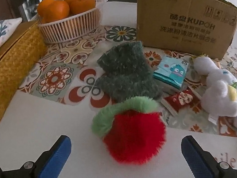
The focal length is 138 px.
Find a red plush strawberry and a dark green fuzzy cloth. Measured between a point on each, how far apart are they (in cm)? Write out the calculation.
Red plush strawberry: at (134, 136), depth ≈ 13.5 cm
Dark green fuzzy cloth: at (125, 73), depth ≈ 23.7 cm
Difference in the image plane ≈ 8.1 cm
Depth difference = 23.7 − 13.5 = 10.2 cm
Total distance = √(difference in the image plane² + depth difference²) = √(8.1² + 10.2²) = 13.0 cm
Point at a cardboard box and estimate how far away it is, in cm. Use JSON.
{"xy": [186, 17], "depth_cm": 22.4}
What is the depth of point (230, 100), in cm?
15.6
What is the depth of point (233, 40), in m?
0.38
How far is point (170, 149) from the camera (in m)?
0.18
